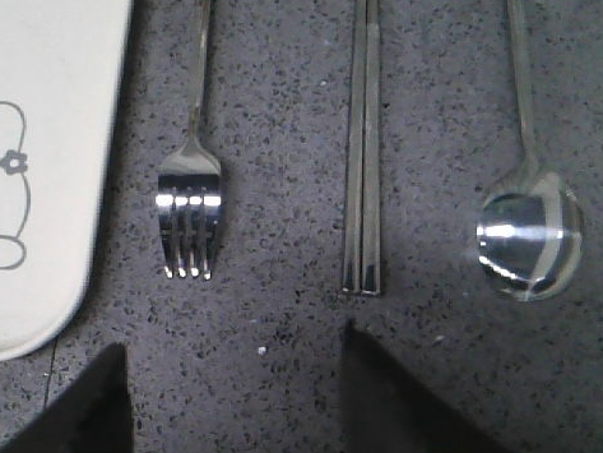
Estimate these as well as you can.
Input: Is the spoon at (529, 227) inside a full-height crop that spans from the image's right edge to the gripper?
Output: yes
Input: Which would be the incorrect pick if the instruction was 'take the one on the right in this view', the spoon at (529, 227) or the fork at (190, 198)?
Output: the fork
